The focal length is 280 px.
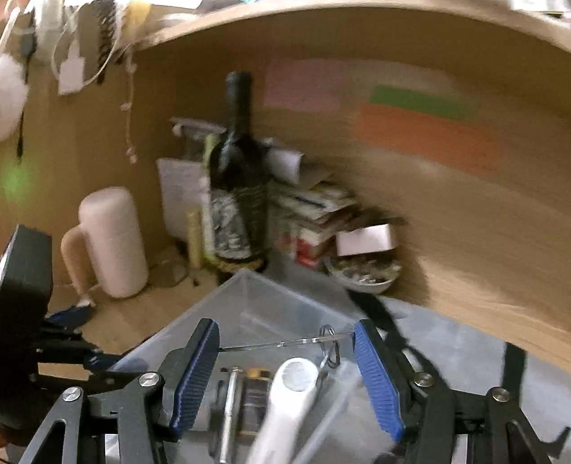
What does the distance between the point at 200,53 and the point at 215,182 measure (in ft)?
0.898

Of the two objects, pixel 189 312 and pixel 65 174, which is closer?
pixel 189 312

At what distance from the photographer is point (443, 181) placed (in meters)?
0.335

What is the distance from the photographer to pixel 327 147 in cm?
42.7

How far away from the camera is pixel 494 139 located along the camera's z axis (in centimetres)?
26.9

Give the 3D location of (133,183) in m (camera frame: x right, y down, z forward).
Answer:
(-0.236, -0.081, 0.385)

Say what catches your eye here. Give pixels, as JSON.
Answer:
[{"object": "key", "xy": [278, 343]}]

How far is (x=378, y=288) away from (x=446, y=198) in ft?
0.526

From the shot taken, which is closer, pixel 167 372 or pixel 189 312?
pixel 167 372

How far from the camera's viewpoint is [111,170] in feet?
1.136

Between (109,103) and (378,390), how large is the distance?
0.434m

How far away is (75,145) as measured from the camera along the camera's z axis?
288mm

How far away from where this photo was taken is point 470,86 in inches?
10.35

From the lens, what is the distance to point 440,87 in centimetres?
28.9

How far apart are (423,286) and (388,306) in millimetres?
98

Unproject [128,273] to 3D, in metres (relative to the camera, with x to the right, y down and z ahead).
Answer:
(-0.224, 0.055, 0.348)

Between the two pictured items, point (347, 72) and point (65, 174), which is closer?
point (65, 174)

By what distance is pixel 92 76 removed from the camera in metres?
0.259
